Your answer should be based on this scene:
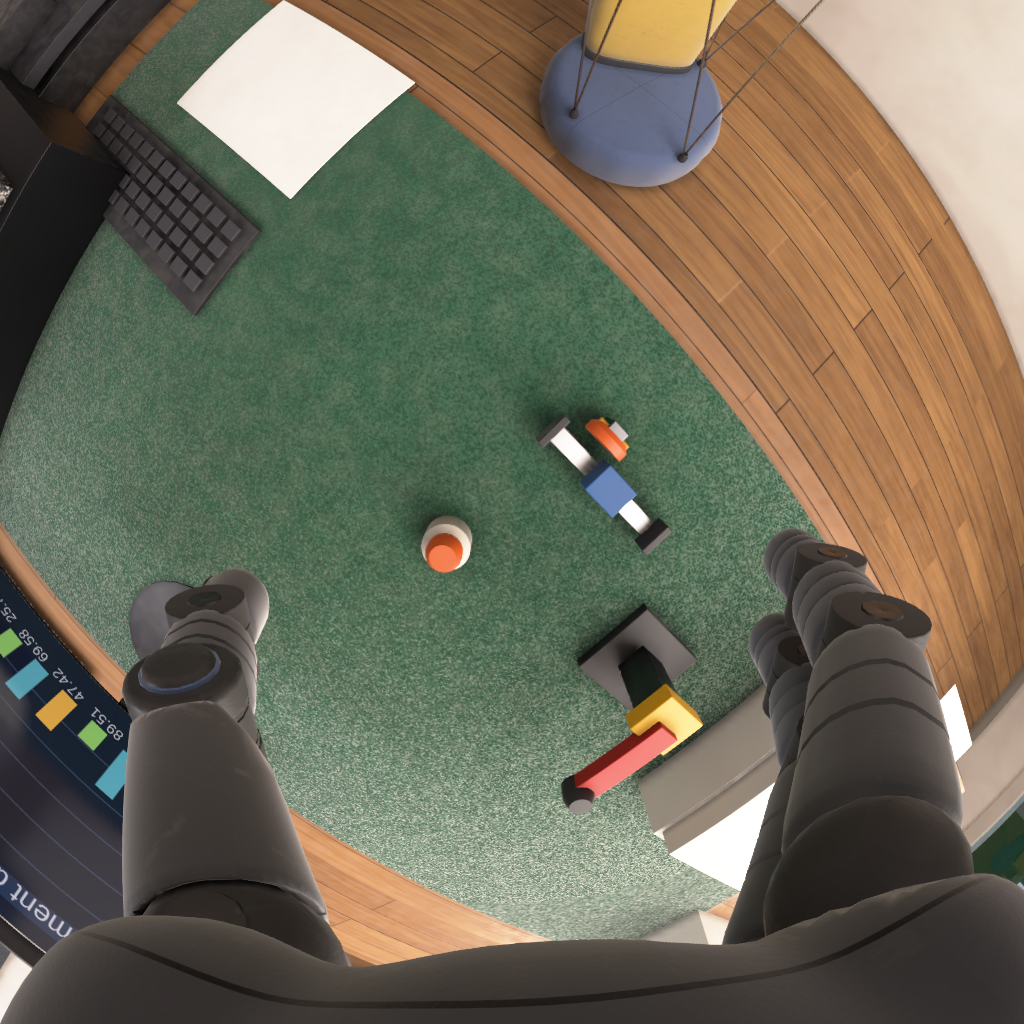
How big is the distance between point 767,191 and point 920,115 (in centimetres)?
82.8

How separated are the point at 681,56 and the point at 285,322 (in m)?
1.274

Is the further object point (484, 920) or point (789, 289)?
point (789, 289)

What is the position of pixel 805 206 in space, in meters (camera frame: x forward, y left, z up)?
(1.306, -1.006, 1.047)

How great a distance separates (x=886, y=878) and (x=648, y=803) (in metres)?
1.070

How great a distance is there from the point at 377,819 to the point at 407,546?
701 millimetres

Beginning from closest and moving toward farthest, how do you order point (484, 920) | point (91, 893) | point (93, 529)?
point (91, 893) < point (93, 529) < point (484, 920)

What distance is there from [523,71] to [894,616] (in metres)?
1.806

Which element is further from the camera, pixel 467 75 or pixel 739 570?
pixel 467 75

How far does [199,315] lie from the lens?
2.277 feet

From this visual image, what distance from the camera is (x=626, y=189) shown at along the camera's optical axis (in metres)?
1.309

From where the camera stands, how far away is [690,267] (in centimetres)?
137.9

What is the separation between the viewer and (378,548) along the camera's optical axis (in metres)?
0.813

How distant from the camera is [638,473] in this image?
78.6cm

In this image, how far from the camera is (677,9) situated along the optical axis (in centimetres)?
71.9

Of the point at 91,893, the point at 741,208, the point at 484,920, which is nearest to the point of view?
the point at 91,893

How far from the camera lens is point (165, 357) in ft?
2.329

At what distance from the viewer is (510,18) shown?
111.3 centimetres

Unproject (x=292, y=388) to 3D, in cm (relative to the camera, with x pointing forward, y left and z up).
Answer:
(73.6, 34.9, 19.6)

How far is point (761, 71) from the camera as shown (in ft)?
3.784

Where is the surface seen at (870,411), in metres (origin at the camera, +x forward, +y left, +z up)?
(1.507, -1.316, 0.369)

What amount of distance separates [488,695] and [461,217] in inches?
32.18

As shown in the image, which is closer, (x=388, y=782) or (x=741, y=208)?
(x=388, y=782)
